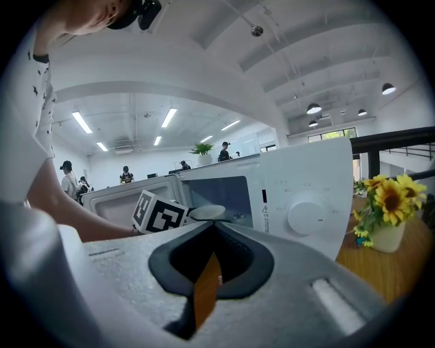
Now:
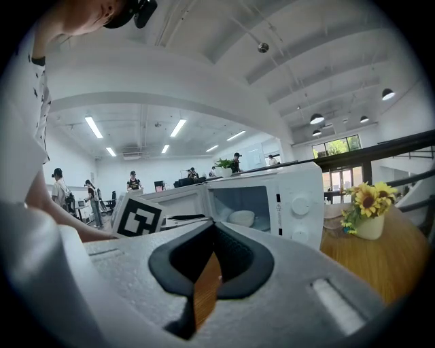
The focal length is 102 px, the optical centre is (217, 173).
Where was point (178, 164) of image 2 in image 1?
[172, 156]
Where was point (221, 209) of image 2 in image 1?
[201, 205]
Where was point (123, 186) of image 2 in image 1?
[116, 181]
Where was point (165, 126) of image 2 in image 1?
[156, 117]
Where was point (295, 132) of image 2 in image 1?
[291, 122]
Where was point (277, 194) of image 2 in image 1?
[263, 189]
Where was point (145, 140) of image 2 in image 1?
[137, 132]
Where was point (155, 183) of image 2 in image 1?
[149, 176]
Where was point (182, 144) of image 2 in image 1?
[175, 135]
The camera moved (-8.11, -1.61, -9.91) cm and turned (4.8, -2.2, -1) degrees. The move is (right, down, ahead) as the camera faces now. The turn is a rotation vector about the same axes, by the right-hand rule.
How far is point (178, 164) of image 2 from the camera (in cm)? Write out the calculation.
In image 1: (172, 156)
Lens distortion: small
Corrected for the turn = (172, 156) rotated by (-4.8, 2.2, 1) degrees = (177, 164)
Parallax in x = 177 - 178 = -1 px, too small to triangulate
Estimated depth ≈ 572.8 cm
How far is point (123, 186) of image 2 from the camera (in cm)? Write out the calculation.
In image 1: (116, 181)
Lens distortion: too large to triangulate
Estimated depth ≈ 422.8 cm
